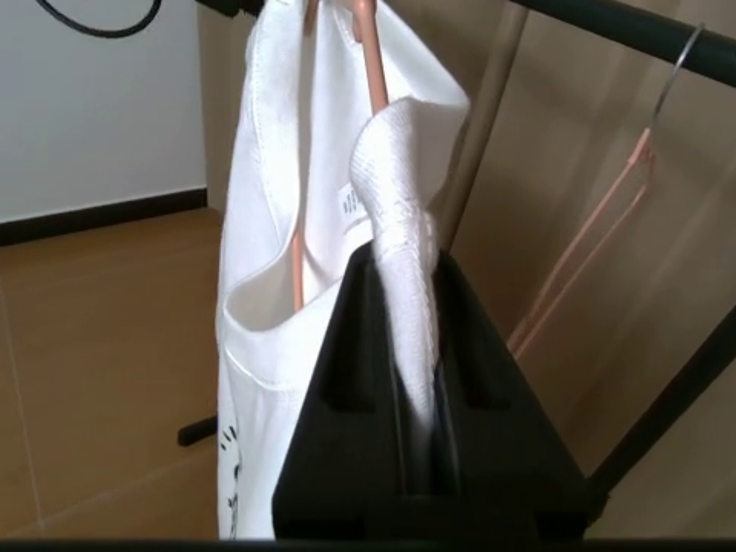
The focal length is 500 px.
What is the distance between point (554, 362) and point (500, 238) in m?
0.242

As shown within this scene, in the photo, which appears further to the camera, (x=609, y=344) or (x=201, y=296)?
(x=201, y=296)

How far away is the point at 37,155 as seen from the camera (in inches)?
64.04

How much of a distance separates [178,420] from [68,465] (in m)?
0.273

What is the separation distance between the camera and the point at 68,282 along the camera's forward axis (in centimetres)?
161.4

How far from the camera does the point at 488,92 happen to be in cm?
77.3

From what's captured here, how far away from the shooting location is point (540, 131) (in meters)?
0.734

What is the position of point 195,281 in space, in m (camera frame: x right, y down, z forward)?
(-0.612, 0.019, 1.743)

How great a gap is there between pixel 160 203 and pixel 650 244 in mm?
1757

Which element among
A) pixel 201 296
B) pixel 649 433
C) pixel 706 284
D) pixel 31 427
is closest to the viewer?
pixel 649 433

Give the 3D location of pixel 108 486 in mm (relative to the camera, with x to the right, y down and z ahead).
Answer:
(-621, 504, 1159)

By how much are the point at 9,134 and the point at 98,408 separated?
95.1 cm

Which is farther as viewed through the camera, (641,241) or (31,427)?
(31,427)

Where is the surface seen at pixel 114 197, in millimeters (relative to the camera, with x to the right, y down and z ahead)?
(-958, -298, 1841)

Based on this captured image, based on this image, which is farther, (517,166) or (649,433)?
(517,166)

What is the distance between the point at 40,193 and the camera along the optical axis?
1.699 metres

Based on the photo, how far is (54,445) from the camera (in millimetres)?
1205

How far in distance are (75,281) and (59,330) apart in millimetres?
223

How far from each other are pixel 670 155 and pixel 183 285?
1510 mm

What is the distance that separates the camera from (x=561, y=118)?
0.705 m

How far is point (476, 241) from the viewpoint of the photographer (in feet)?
2.966

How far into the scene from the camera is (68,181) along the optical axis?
5.655 feet

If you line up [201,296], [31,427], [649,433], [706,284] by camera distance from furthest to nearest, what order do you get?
[201,296] > [31,427] > [706,284] > [649,433]
